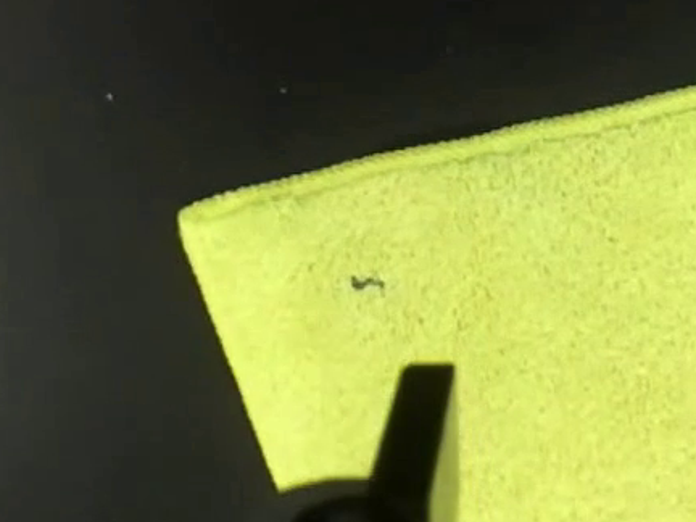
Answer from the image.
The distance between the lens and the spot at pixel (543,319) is 33.2 cm.
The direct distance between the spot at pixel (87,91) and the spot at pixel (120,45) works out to 1.5 cm.
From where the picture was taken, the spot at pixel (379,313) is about 33.5 cm away.
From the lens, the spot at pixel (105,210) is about 33.7 cm away.
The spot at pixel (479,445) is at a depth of 34.5 cm.
